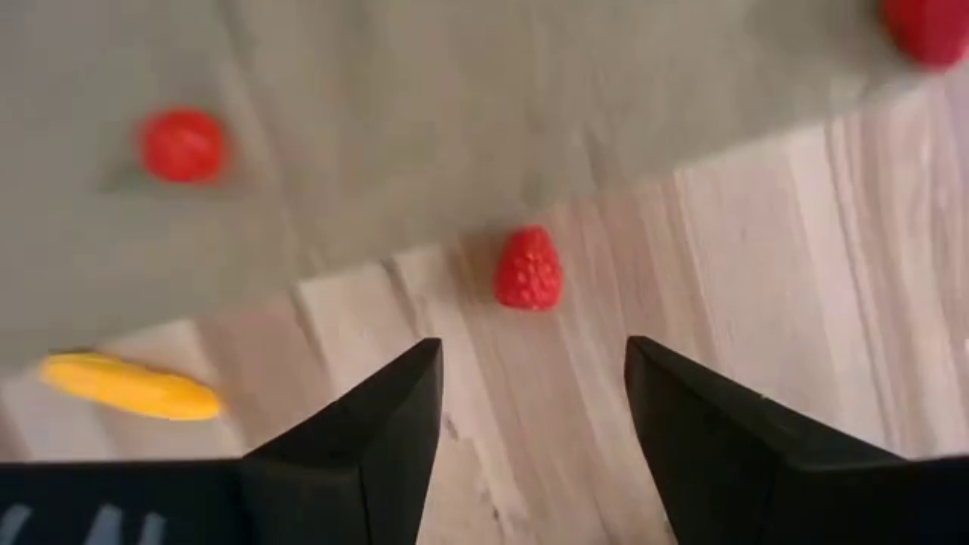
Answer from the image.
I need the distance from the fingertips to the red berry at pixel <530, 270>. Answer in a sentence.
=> It's 5.4 centimeters.
